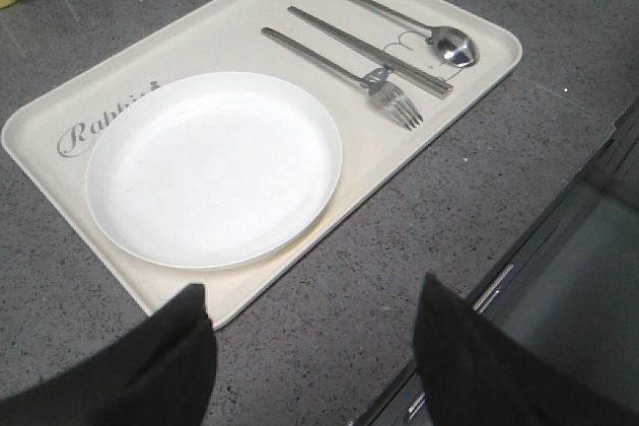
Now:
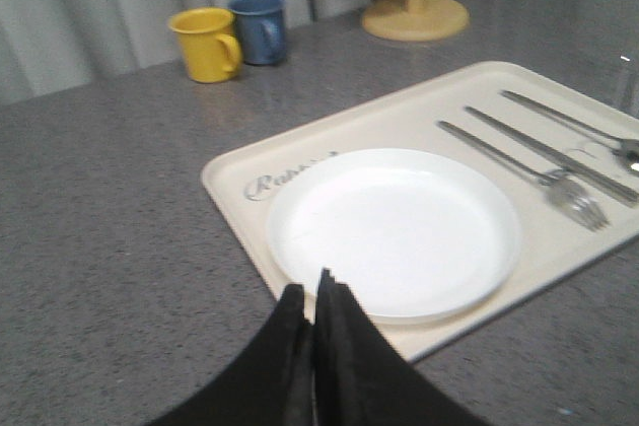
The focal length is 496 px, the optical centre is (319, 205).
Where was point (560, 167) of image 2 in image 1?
[380, 66]
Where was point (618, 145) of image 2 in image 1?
[430, 34]
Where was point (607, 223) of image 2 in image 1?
[421, 119]
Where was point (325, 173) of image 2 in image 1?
[143, 113]
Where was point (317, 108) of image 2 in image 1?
[129, 28]
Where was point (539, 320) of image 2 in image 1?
[364, 228]
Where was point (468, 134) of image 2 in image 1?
[290, 41]
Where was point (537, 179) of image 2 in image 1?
[358, 83]
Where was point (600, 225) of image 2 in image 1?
[416, 122]
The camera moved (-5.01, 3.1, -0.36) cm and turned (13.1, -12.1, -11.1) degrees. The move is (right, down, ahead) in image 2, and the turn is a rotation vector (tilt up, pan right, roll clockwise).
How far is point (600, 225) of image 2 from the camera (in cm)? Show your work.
In image 1: (416, 122)
Lens distortion: small
Corrected for the turn = (416, 122) rotated by (-13.1, 12.1, 11.1) degrees = (534, 266)
Shift in x = 534 − 600 = -66 px
Pixels from centre = 534 − 319 = 215 px
Depth = (focal length × move right − pixels from centre × move ahead) ÷ shift = (496 × (-5.01) − 215 × (-0.36)) ÷ (-66) = (-2484.96 − (-77.4)) ÷ (-66) = -2407.56 ÷ (-66) = 36.5 cm
